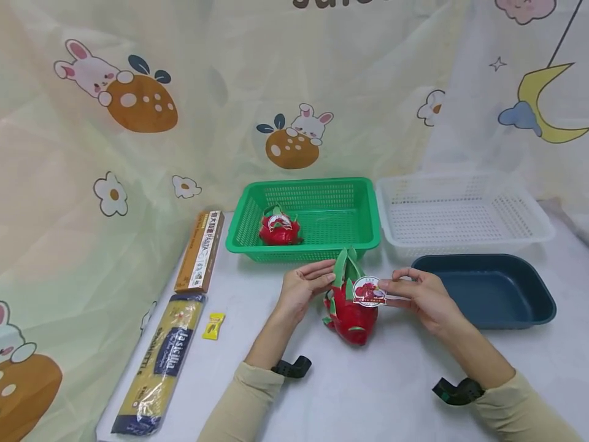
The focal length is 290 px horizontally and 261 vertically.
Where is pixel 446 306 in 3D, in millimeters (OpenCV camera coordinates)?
(227, 143, 410)

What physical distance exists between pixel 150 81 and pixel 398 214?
0.660 m

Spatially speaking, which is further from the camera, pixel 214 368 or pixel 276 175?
pixel 276 175

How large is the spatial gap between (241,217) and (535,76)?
67.6 cm

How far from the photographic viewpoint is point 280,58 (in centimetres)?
52.1

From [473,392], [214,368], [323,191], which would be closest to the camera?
[473,392]

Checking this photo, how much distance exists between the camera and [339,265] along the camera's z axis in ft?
1.834

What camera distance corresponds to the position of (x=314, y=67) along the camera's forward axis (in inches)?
20.41

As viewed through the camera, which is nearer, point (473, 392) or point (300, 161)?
point (473, 392)

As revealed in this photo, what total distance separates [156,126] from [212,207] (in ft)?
0.986

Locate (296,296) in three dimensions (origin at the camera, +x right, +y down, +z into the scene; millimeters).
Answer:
(5, 150, 511)

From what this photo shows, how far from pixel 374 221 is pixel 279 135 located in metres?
0.310

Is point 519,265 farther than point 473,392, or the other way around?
point 519,265

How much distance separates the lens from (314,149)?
684 mm

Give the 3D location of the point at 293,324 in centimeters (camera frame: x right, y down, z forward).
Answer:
(-0.1, 20.6, 51.7)

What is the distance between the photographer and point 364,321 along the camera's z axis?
0.513 m

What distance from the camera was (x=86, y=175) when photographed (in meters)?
0.487

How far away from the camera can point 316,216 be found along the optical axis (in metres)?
0.821

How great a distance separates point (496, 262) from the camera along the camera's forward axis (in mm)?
574

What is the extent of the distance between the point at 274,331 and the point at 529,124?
708 millimetres

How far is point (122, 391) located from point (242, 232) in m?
0.404

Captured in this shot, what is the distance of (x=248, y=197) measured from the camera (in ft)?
2.574

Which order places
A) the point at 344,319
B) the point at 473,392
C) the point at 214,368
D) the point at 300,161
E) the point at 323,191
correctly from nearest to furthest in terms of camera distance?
the point at 473,392 → the point at 344,319 → the point at 214,368 → the point at 300,161 → the point at 323,191
